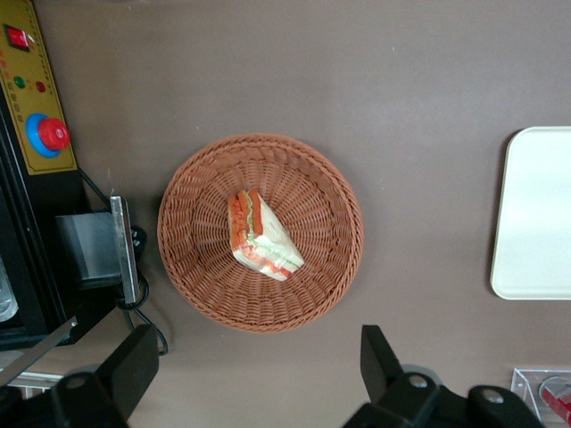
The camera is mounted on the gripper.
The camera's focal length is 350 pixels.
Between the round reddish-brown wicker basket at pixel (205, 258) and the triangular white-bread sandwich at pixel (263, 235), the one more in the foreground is the triangular white-bread sandwich.
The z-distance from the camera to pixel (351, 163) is 518 mm.
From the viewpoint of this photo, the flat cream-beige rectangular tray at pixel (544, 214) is 522 mm away.
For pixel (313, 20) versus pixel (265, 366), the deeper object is pixel (265, 366).
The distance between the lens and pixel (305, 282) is 543 mm.
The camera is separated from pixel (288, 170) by 510 mm.
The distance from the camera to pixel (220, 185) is 518 mm.
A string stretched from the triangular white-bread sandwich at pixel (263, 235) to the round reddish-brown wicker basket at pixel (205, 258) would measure 175 mm.
